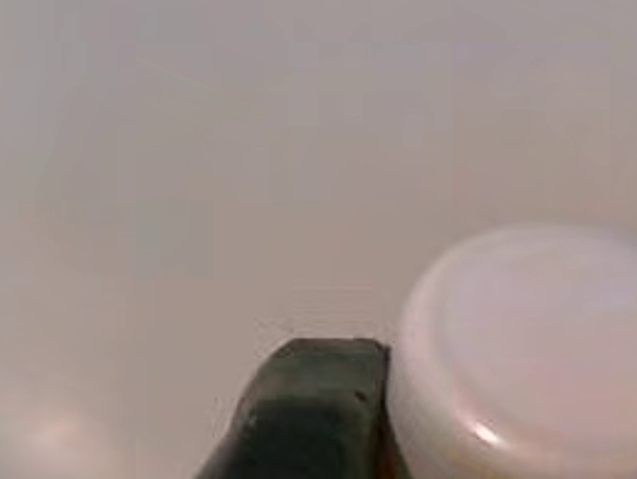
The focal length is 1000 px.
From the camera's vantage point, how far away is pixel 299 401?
0.077 metres

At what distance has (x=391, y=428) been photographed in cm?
7.7

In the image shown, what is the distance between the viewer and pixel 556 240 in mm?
86

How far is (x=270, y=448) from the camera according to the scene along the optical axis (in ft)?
0.236

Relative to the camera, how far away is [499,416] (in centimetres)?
6.9

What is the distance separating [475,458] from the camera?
0.069 metres

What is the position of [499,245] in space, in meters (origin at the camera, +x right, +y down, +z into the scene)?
(0.016, 0.001, 0.086)

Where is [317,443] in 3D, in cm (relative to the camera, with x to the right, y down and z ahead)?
(0.0, 1.5, 7.2)

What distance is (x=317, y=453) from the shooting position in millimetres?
71

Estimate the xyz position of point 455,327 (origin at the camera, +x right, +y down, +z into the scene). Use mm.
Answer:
(11, 7, 77)

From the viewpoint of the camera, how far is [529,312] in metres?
0.078

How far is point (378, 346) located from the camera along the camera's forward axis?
0.294 feet
